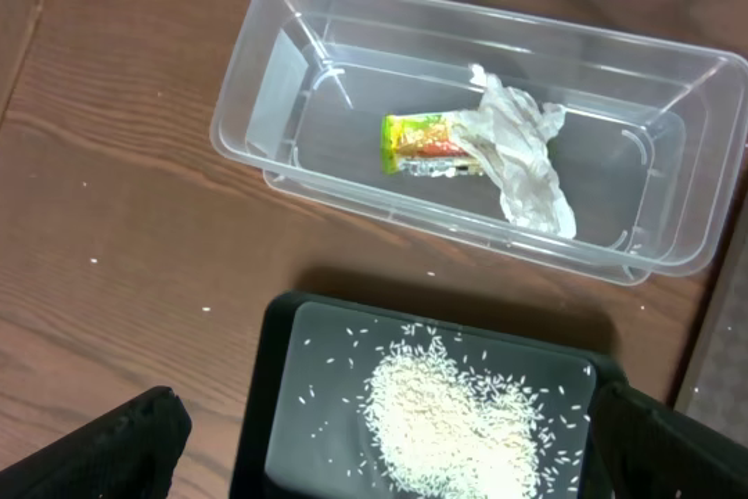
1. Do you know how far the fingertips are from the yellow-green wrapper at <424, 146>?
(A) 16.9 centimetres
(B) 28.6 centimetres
(B) 28.6 centimetres
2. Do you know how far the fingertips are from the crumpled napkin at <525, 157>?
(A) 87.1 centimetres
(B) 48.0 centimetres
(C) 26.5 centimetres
(C) 26.5 centimetres
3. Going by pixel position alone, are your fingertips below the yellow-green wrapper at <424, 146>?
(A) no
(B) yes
(B) yes
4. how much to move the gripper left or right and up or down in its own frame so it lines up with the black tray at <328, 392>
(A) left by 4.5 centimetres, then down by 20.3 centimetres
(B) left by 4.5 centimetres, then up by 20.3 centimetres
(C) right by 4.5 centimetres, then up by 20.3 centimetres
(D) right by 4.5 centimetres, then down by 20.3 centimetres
(A) left by 4.5 centimetres, then down by 20.3 centimetres
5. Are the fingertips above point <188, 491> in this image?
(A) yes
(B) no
(A) yes
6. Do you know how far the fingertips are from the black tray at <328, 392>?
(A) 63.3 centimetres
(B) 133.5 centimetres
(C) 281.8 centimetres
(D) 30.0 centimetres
(D) 30.0 centimetres
